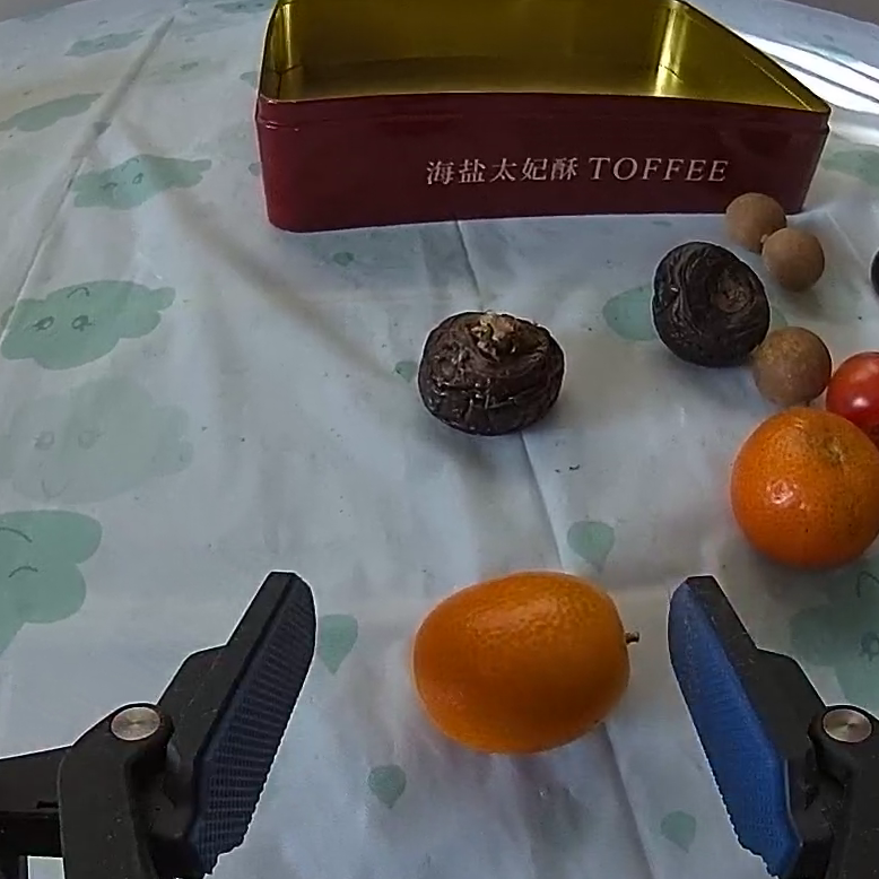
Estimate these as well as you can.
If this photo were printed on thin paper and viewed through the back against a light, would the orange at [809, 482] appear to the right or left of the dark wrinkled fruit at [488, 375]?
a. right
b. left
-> b.
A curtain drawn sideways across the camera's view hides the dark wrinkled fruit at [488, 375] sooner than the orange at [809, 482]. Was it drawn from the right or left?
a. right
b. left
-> b.
